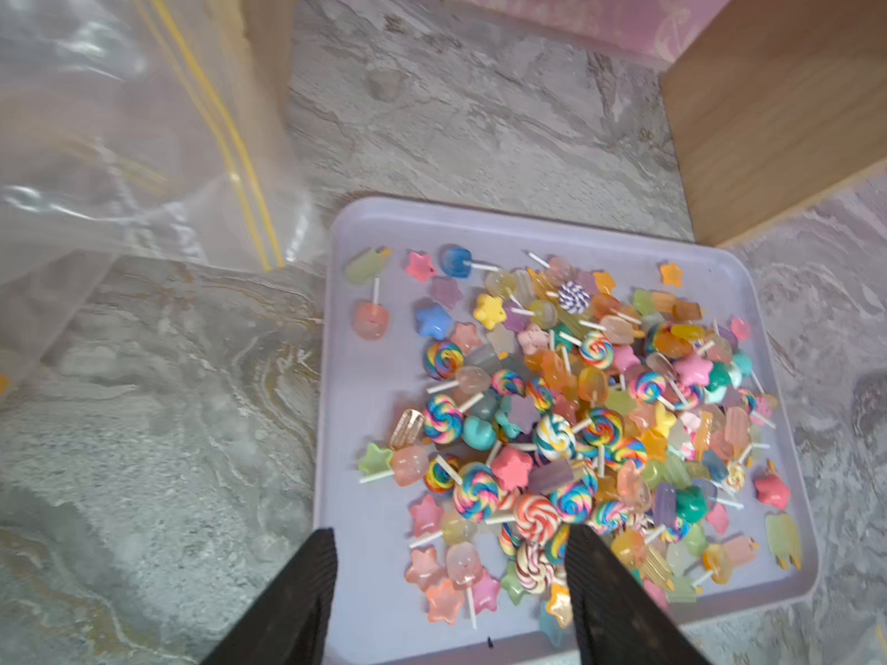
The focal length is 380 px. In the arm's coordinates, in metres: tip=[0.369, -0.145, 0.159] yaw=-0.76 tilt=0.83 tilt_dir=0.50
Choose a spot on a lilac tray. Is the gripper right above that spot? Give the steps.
Lilac tray: pixel (384, 637)
Where the gripper would land: (376, 495)
Error right in the picture ≈ 0.008 m
Error up in the picture ≈ -0.067 m
Picture right, in the arm's axes = (cos(yaw), sin(yaw)) = (cos(-0.76), sin(-0.76)) = (0.725, -0.689)
Picture up, in the arm's axes = (-sin(yaw), cos(yaw)) = (0.689, 0.725)
Move = error right · picture right + error up · picture up = 0.008 · (0.725, -0.689) + (-0.067) · (0.689, 0.725) = (-0.040, -0.054) m
Goal = tip + move = (0.369, -0.145) + (-0.040, -0.054) = (0.329, -0.199) m
Length of the move = √((-0.040)² + (-0.054)²) = 0.067 m
Lined up (within 0.02 m)? 0.067 ≥ 0.02, so no
